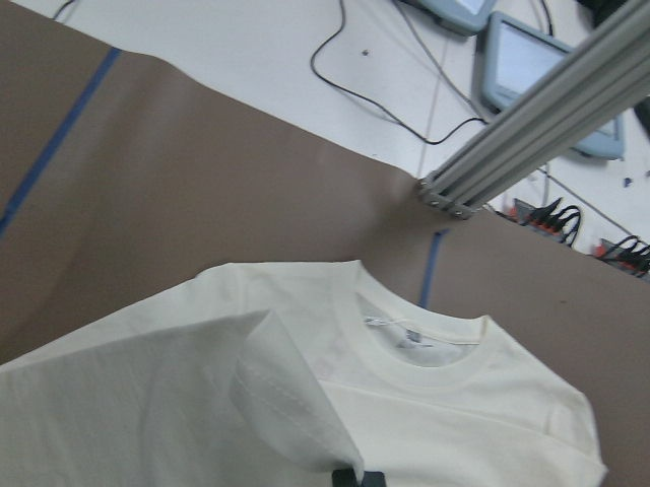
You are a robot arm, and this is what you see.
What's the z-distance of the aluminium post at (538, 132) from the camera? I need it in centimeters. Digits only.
40.1
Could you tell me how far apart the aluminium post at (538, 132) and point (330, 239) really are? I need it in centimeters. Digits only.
21.8
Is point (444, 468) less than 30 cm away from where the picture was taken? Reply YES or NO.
NO
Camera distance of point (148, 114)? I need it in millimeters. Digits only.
472
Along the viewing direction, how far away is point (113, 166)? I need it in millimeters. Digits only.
441
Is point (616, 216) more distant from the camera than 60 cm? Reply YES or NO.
YES
